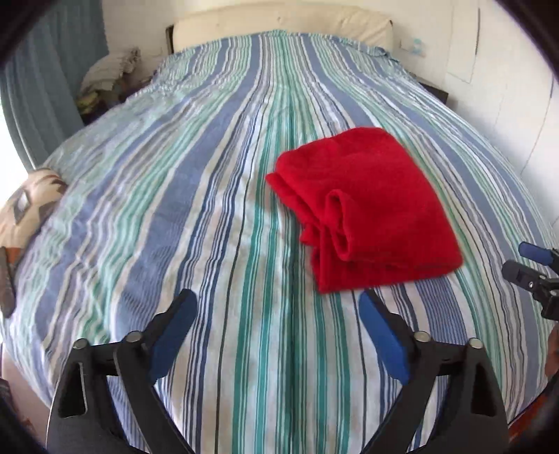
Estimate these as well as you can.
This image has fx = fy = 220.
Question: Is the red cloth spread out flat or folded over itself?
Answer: The red cloth is folded over itself.

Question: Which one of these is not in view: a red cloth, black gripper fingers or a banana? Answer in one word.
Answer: Banana

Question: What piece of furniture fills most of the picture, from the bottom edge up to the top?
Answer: It is a bed with a striped cover.

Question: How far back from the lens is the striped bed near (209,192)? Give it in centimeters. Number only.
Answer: 28.3

